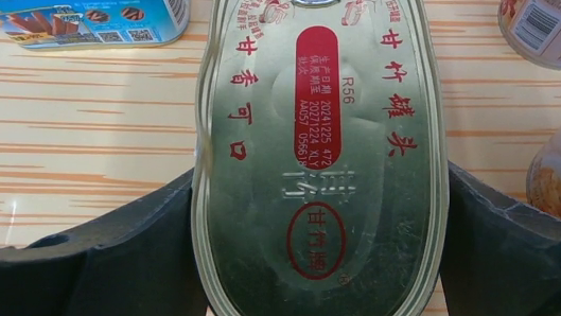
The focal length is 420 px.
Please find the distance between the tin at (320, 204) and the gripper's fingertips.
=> 5.2 centimeters
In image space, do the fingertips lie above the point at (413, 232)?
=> yes
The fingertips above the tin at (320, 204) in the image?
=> yes
